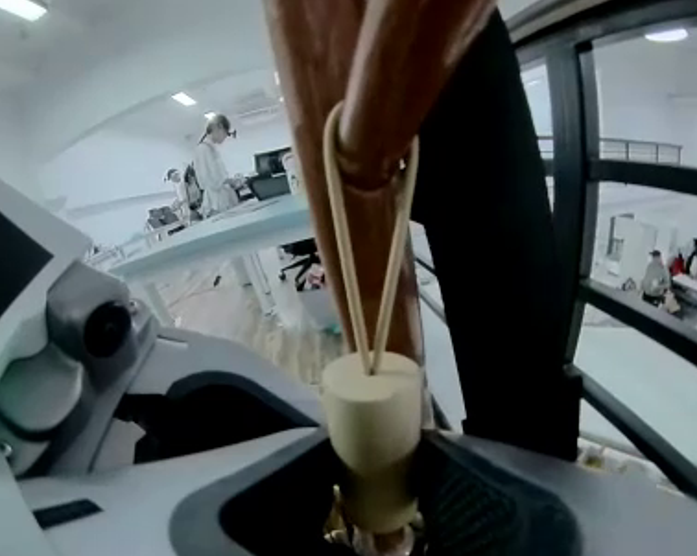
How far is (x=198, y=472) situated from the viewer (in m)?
0.062

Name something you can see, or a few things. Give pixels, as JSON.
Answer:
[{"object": "distant hall", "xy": [212, 151]}]

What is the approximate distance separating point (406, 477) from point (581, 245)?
414 millimetres

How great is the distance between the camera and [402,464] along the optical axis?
0.272 feet

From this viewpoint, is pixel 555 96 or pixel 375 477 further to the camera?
pixel 555 96

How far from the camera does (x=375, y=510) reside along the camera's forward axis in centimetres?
8.6

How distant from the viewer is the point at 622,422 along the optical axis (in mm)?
310

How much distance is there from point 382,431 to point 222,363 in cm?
8.8

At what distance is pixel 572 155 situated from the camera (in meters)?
0.291

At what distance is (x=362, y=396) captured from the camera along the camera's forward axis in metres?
0.080

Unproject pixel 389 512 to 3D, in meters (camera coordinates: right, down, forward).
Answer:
(0.014, 0.091, 0.086)

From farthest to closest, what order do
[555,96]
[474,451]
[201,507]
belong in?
[555,96]
[474,451]
[201,507]

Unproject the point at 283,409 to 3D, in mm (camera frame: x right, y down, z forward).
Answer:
(-34, 65, 129)

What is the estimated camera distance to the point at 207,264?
0.627 m

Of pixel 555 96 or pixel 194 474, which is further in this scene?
pixel 555 96

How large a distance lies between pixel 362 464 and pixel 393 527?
0.040 meters

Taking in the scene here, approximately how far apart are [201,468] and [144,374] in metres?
0.074

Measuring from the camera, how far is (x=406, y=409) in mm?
81
